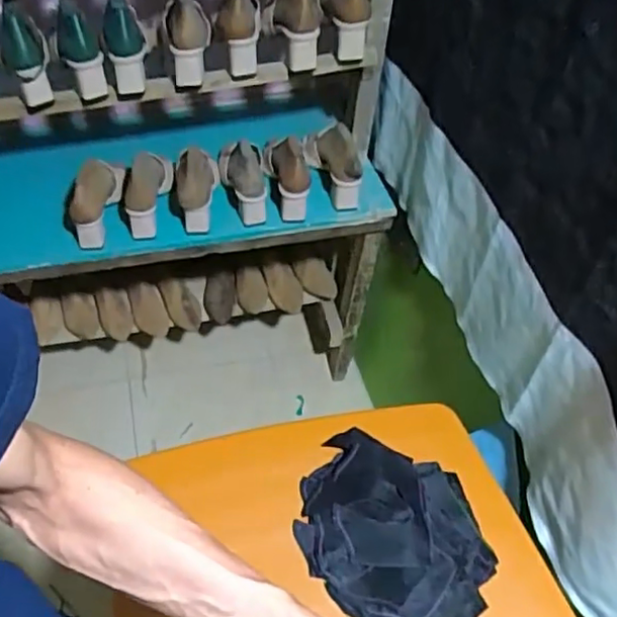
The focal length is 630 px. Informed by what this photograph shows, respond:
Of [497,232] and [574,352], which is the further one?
[497,232]

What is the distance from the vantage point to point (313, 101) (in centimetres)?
163.6

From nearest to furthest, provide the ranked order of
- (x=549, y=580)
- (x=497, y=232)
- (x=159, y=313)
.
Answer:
(x=549, y=580), (x=497, y=232), (x=159, y=313)

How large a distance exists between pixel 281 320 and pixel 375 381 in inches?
13.05

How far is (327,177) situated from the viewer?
1.270 metres

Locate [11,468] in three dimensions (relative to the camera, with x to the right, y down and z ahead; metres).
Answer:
(-0.174, 0.094, 0.347)

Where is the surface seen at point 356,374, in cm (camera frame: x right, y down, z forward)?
(12.2, 18.4, 176.3)

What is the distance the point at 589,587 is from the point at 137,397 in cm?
126.3

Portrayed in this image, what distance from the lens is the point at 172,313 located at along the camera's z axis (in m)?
1.587

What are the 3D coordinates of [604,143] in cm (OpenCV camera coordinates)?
(34.1, -19.2, 82.2)

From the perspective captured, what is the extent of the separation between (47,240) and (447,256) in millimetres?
795

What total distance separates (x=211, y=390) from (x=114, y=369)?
0.290m

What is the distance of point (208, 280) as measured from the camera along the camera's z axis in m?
1.595

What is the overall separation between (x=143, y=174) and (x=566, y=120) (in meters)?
0.749

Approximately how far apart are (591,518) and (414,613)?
245 mm

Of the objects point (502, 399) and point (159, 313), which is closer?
point (502, 399)

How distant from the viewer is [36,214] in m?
1.266

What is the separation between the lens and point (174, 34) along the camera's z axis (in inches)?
44.81

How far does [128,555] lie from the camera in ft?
1.318

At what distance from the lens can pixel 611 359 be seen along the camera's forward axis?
2.508 ft

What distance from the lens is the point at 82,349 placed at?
1.777 m

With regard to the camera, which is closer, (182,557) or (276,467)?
(182,557)

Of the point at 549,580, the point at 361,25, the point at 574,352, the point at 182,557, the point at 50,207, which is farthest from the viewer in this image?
the point at 50,207
